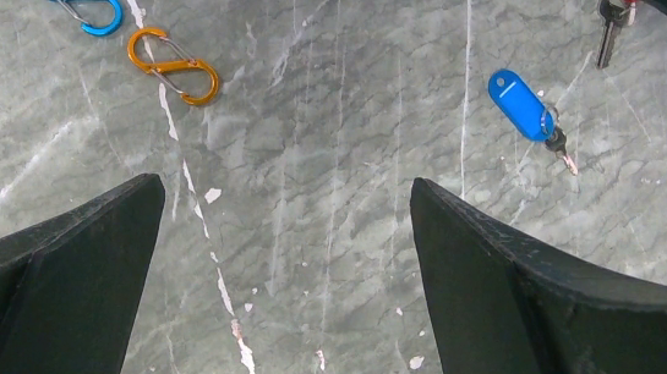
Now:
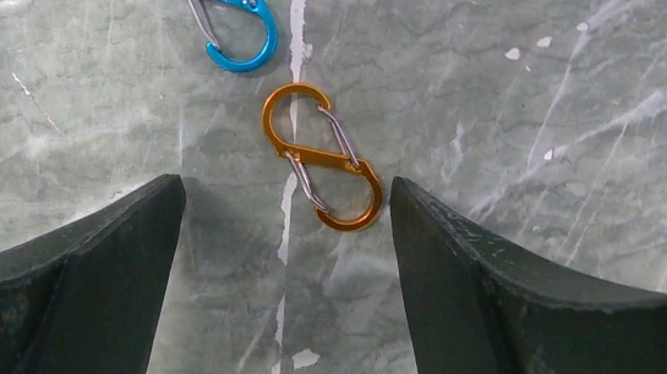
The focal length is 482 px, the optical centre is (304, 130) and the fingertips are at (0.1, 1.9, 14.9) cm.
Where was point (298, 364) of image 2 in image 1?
[209, 200]
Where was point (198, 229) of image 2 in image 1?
[115, 137]
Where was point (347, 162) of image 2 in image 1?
[189, 63]
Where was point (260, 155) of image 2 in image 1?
[137, 80]
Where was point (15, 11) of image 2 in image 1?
out of view
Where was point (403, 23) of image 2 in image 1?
out of view
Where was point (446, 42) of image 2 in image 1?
out of view
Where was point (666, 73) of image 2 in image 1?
out of view
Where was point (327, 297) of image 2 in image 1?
[211, 150]
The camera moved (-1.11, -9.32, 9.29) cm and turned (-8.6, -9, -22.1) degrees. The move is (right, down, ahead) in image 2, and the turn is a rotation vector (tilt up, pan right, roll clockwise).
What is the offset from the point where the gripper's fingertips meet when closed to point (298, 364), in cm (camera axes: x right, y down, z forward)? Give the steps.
In image 1: (209, 200)
Lens distortion: small
Corrected for the turn = (209, 200) rotated by (8.6, 9, 22.1) degrees = (279, 103)
Parallax in y = 103 - 364 = -261 px
Pixels from centre = 103 - 130 = -27 px
Depth = (focal length * move down - pixels from centre * move ahead) / parallax = (482 * (-9.32) - (-27) * 9.29) / (-261) = (-4492.24 - (-250.83)) / (-261) = -4241.41 / (-261) = 16.3 cm
Right of the camera = (x - centre x) * depth / focal length = (298 - 304) * 16.3 / 482 = -0.2 cm
Down from the camera = (y - centre y) * depth / focal length = (364 - 130) * 16.3 / 482 = 7.9 cm
From the fingertips = (right, down, depth) - fingertips = (-0.2, 7.9, 16.3) - (0.1, 1.9, 14.9) = (-0.3, 6.0, 1.4) cm
Would the fingertips close on that exact spot? no
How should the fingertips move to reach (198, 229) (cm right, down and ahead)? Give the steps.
In image 1: (115, 137)
Lens distortion: small
Corrected for the turn = (115, 137) rotated by (8.6, 9, 22.1) degrees = (218, 11)
Parallax in y = 11 - 229 = -218 px
Pixels from centre = 11 - 130 = -119 px
Depth = (focal length * move down - pixels from centre * move ahead) / parallax = (482 * (-9.32) - (-119) * 9.29) / (-218) = (-4492.24 - (-1105.51)) / (-218) = -3386.73 / (-218) = 15.5 cm
Right of the camera = (x - centre x) * depth / focal length = (198 - 304) * 15.5 / 482 = -3.4 cm
Down from the camera = (y - centre y) * depth / focal length = (229 - 130) * 15.5 / 482 = 3.2 cm
From the fingertips = (right, down, depth) - fingertips = (-3.4, 3.2, 15.5) - (0.1, 1.9, 14.9) = (-3.5, 1.3, 0.6) cm
Would the fingertips close on that exact spot? maybe
